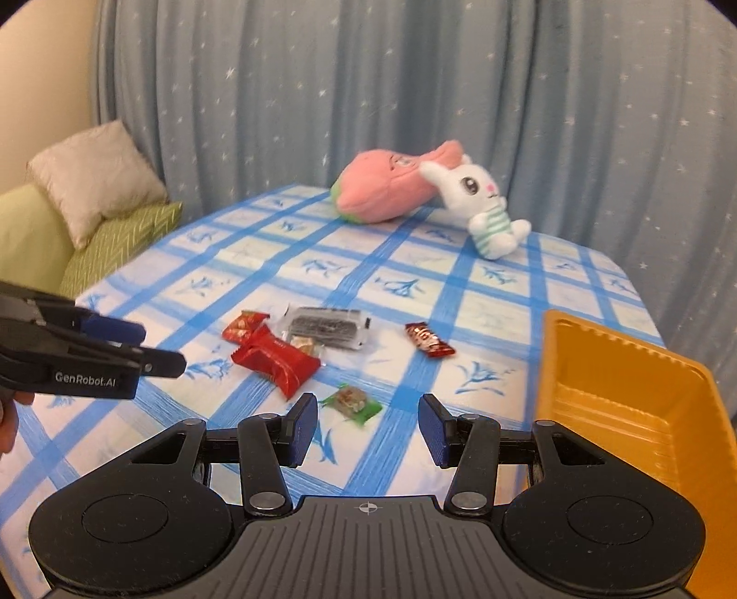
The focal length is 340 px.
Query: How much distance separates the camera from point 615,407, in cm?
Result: 26.7cm
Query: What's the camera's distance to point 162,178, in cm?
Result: 101.7cm
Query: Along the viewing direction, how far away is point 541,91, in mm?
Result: 530mm
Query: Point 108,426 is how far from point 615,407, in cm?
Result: 46.2cm
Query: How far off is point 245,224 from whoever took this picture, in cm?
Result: 56.2cm
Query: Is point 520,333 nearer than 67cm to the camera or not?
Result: yes
